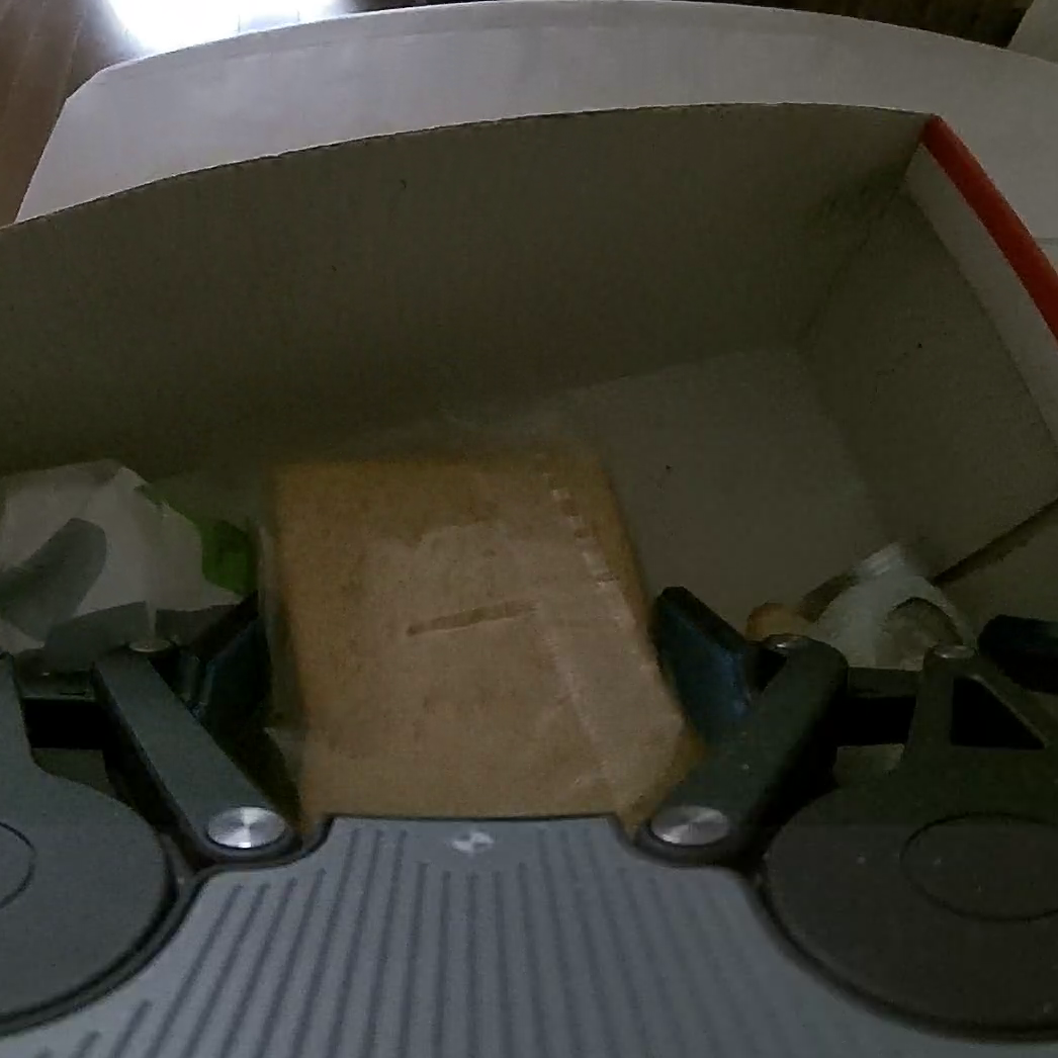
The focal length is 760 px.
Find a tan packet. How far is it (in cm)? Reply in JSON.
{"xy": [468, 630], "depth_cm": 13.9}
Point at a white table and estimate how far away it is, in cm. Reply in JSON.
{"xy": [580, 54], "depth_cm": 33.4}
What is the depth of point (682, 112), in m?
0.149
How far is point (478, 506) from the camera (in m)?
0.159
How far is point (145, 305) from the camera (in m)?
0.153
